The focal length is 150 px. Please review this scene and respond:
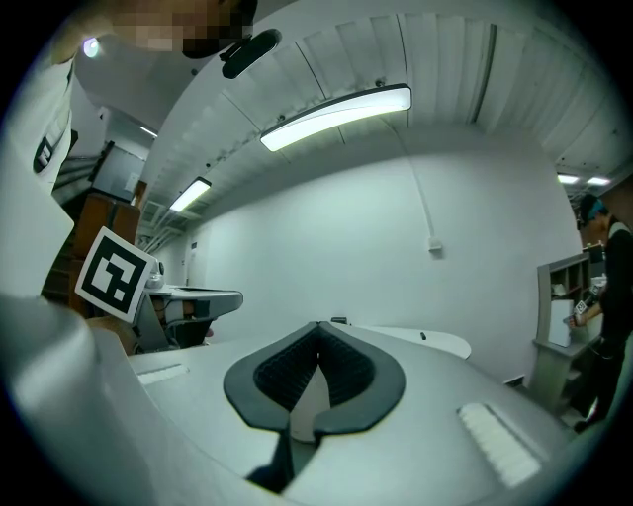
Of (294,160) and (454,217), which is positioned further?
(294,160)

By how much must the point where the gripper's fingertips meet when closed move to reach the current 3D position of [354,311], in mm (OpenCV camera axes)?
(265, 392, 952)

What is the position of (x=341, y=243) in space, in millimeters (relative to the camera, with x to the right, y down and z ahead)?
(174, -70, 1188)

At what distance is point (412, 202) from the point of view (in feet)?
3.24

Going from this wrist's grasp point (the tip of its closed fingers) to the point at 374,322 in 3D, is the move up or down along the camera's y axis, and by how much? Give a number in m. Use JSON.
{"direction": "down", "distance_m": 0.453}

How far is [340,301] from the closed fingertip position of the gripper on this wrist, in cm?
107.6

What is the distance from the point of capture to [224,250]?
1.92 m

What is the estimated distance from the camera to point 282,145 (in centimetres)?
103.9

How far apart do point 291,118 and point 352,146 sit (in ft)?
2.26

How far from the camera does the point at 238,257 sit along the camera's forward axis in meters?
1.74

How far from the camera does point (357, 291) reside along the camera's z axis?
107.8cm

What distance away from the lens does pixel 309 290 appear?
4.092 ft

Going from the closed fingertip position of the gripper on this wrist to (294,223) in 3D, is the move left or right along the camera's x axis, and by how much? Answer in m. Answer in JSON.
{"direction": "left", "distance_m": 0.244}

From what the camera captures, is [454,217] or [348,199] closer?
[454,217]

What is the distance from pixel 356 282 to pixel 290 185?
122.4cm

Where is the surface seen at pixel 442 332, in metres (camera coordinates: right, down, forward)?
(0.807, 0.529, 0.751)

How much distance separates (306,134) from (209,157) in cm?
138.1

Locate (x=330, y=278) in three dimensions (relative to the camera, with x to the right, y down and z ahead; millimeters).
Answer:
(87, 207, 1181)

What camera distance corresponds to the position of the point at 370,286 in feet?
3.42

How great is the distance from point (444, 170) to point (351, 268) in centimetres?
109.6

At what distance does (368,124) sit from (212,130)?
1563mm

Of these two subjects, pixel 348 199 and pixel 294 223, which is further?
pixel 294 223

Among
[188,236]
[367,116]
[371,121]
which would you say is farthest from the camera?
[188,236]

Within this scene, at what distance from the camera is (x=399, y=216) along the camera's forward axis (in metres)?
1.02

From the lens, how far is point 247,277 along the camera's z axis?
1.61 meters

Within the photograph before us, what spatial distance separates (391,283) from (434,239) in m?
0.43

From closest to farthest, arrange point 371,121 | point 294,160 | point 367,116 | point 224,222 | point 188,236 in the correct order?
point 367,116
point 371,121
point 294,160
point 224,222
point 188,236
